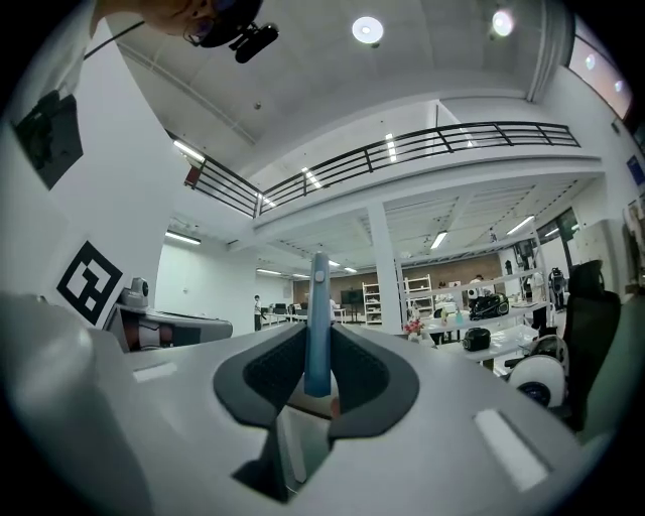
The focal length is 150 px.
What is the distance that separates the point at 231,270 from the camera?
3.615m

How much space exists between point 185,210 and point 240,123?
10.398 ft

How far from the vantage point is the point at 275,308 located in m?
5.894

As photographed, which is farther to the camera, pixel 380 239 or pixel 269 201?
pixel 269 201

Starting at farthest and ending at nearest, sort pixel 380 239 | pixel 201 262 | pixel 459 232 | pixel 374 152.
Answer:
pixel 459 232, pixel 201 262, pixel 374 152, pixel 380 239

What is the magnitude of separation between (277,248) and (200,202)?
194.4 centimetres

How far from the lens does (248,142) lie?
3780 millimetres

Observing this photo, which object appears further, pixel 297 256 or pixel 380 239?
pixel 297 256

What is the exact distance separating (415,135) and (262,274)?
22.157 ft

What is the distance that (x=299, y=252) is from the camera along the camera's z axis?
14.178ft

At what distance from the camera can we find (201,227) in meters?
2.571

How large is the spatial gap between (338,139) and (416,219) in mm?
3860

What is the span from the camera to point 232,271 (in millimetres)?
3639

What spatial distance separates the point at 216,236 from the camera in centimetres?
311.7

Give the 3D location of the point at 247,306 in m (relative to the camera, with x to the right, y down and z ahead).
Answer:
(-2.084, 1.483, 3.839)

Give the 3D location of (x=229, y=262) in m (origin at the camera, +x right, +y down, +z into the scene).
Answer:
(-2.438, 0.237, 3.607)

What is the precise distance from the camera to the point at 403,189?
171.2 cm

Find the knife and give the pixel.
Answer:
[319,313]
